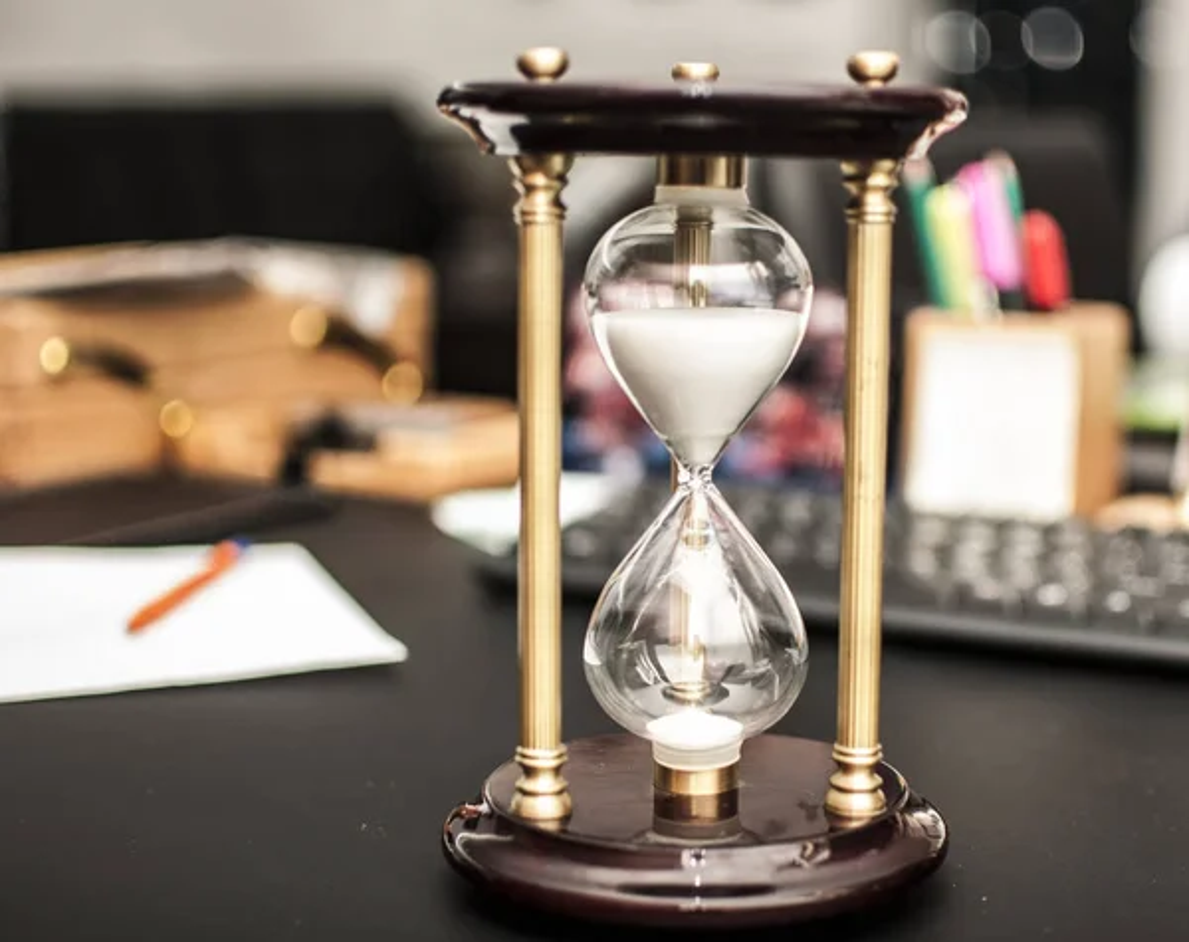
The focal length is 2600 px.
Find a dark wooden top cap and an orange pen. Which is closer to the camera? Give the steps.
Dark wooden top cap: pixel (708, 117), depth: about 62.3 cm
Orange pen: pixel (189, 586), depth: about 94.1 cm
Compare the depths: 62.3 < 94.1
Closer to the camera: dark wooden top cap
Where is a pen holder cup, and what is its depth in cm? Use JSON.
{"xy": [1015, 411], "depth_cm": 125.4}
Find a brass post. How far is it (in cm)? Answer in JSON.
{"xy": [541, 467], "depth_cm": 64.5}
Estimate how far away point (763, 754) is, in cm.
70.1
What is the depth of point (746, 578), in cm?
67.7
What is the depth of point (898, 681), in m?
0.839
